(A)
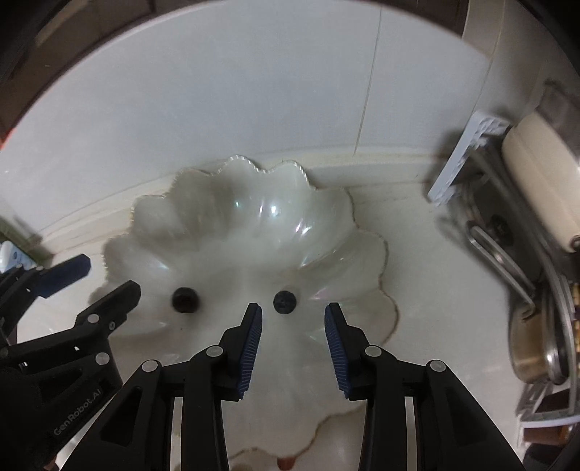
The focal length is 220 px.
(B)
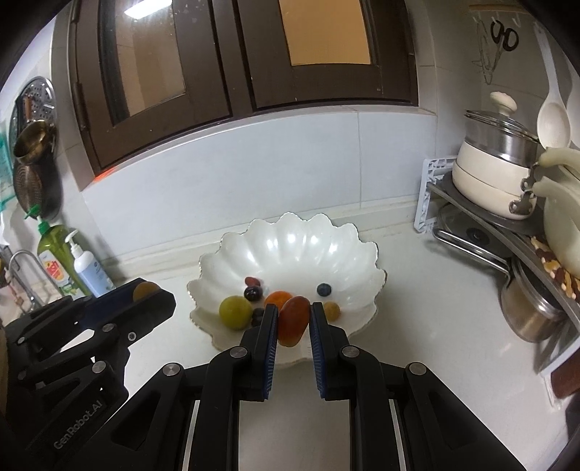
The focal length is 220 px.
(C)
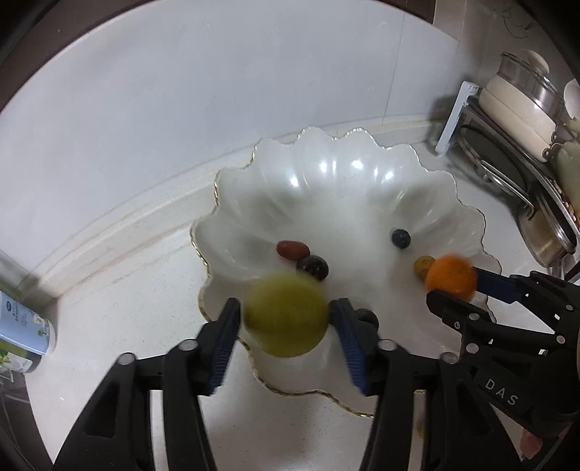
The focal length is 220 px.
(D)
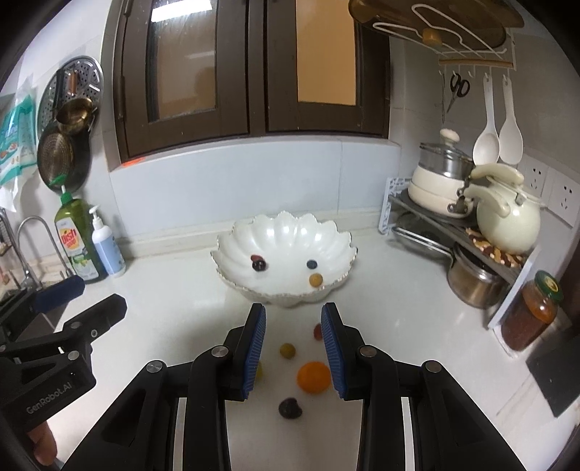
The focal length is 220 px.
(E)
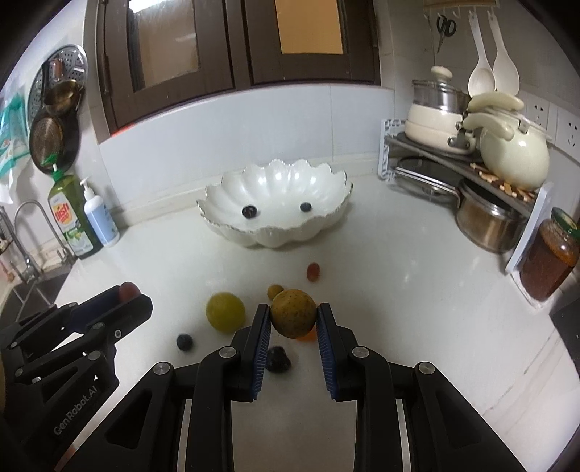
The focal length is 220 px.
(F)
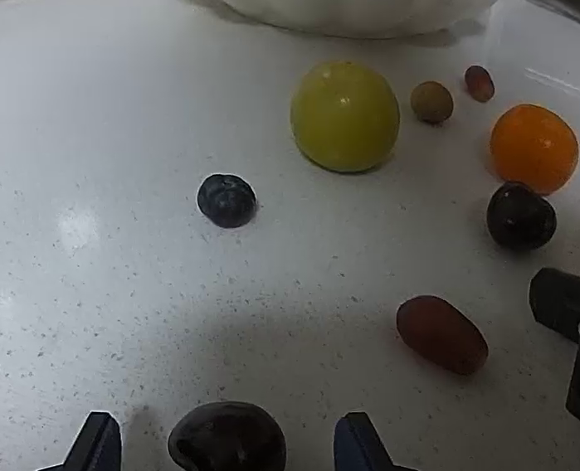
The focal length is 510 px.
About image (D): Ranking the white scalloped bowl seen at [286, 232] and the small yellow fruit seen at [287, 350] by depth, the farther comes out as the white scalloped bowl.
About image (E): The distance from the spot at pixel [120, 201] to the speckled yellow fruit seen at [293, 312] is 62 cm.
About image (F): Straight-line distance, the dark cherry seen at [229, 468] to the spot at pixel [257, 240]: 10 cm.
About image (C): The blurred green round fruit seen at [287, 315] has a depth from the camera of 9 cm.
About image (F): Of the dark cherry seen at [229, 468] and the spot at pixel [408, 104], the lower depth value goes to the dark cherry seen at [229, 468].
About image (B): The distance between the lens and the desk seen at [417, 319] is 29 cm.
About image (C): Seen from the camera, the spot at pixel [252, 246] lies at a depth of 21 cm.
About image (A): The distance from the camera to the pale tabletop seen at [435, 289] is 23 cm.
